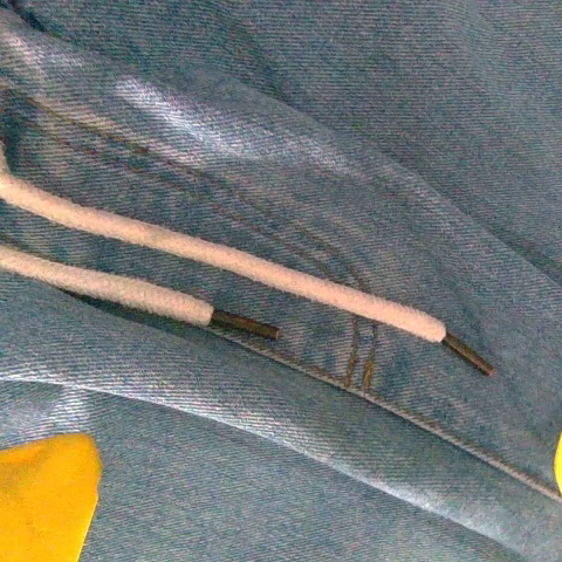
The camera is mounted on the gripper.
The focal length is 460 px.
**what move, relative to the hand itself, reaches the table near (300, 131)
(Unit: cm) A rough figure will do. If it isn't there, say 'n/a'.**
n/a

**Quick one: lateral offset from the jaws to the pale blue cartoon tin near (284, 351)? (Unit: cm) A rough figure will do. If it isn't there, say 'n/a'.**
n/a

